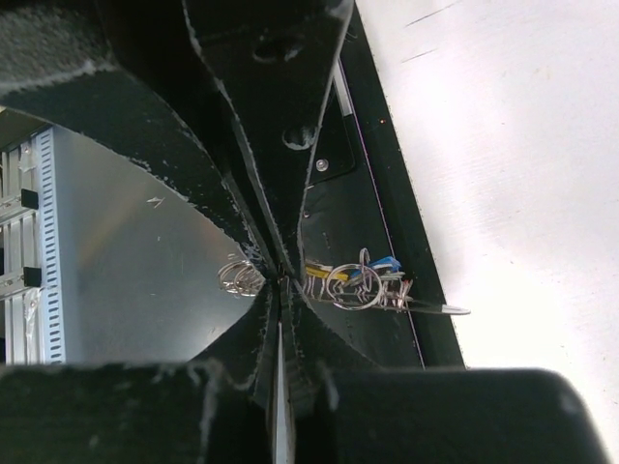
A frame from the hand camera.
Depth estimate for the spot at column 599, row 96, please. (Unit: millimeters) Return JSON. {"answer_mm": 382}
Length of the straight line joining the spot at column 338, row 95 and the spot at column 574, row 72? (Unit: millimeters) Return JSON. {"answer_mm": 225}
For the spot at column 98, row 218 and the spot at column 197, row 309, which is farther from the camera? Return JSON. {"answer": "spot at column 98, row 218"}
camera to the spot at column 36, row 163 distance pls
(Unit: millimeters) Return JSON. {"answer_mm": 647}
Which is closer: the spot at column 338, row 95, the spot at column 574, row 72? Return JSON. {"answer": "spot at column 574, row 72"}
